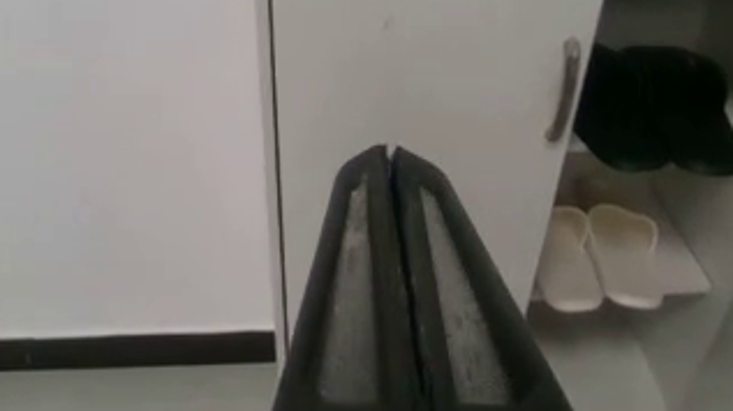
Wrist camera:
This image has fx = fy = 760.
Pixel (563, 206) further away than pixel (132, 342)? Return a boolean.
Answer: false
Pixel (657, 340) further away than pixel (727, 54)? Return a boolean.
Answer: true
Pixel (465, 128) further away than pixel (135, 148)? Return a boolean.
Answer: false
